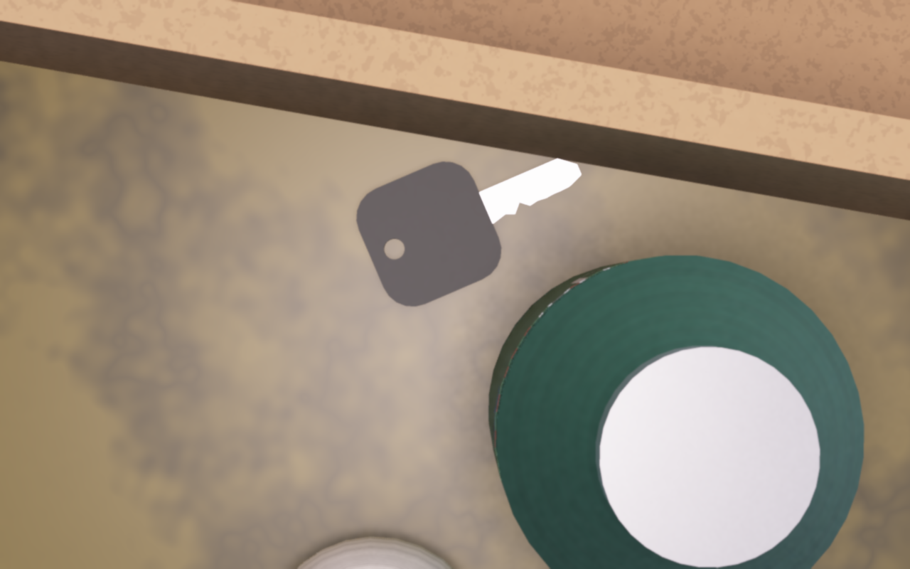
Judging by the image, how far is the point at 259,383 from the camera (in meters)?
0.58

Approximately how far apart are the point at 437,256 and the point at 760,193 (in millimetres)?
64

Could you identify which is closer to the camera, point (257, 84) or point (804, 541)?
point (804, 541)

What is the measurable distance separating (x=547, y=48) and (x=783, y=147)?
124mm

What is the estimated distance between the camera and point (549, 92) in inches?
18.12

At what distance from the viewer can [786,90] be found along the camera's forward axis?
1.894 feet

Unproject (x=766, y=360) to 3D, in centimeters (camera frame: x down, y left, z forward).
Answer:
(1.1, -4.5, 43.2)

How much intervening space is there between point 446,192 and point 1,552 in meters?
0.11

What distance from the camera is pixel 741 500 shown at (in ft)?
1.33

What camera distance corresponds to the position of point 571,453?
0.44 meters

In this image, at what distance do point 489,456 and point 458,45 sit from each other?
13.9 cm

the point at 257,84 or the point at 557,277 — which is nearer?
the point at 257,84

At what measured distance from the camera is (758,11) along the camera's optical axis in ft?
1.90

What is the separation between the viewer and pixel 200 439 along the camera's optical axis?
1.903 ft

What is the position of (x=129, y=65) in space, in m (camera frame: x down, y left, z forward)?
(-0.038, 0.057, 0.518)

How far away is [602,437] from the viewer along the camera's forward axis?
1.334ft

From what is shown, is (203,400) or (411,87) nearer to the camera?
(411,87)

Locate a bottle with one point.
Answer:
[675, 421]
